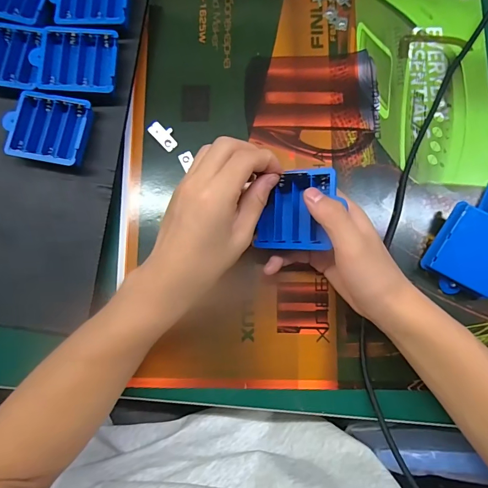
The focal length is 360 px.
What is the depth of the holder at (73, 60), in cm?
34.5
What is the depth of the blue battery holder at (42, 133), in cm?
34.5
